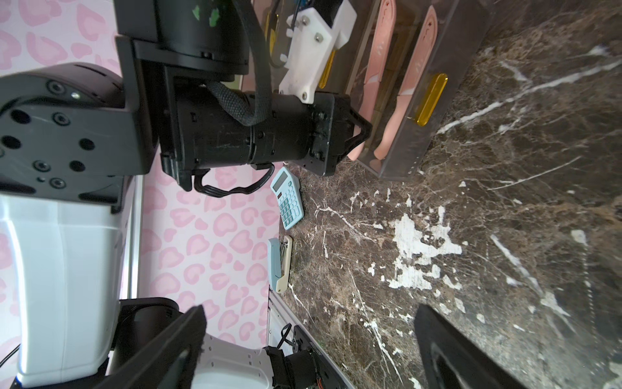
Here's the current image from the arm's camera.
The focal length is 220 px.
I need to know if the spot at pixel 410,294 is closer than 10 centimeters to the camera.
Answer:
no
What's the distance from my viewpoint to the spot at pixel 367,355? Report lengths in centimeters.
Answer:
about 36.2 centimeters
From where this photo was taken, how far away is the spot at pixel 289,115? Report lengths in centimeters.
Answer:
about 17.8 centimeters
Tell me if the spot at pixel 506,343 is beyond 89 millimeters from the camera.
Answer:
yes
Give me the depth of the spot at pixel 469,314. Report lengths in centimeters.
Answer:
about 24.0 centimeters
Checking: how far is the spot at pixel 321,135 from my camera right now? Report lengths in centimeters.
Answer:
about 19.2 centimeters
